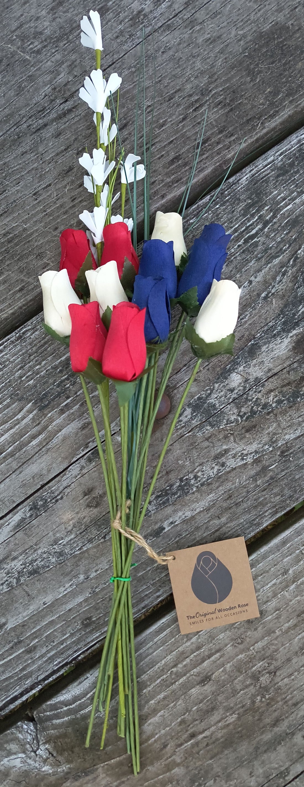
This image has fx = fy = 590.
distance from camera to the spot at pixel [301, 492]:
44.0 centimetres
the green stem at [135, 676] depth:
39.5 centimetres
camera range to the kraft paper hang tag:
41.6 centimetres
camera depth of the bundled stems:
38.8 centimetres
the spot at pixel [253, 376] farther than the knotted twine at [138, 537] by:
6.0 centimetres
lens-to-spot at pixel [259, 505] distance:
43.7 centimetres
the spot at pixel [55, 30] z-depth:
44.8 centimetres
